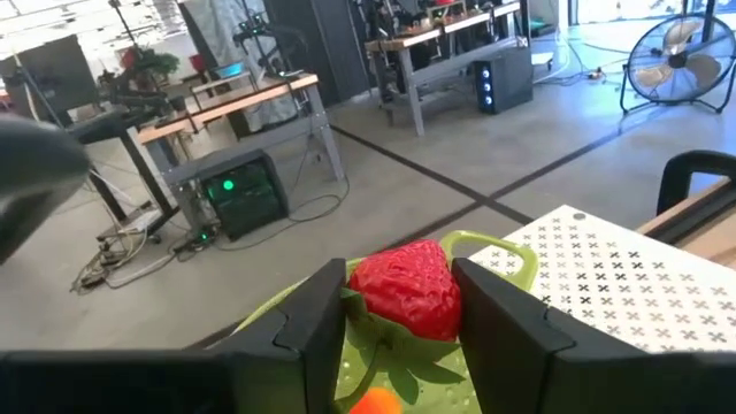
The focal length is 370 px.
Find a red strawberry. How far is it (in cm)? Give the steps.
Location: (403, 280)
Edges: (392, 250), (419, 336)
Size in pixels = √((419 − 392)² + (336 − 250)²) = 90 px
Actual size ≈ 2.3 cm
Distance from the camera = focal length × actual size ÷ size in pixels = 370 × 2.3 ÷ 90 = 9.5 cm
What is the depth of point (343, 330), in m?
0.092
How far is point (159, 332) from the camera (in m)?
2.038
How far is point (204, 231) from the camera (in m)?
2.869
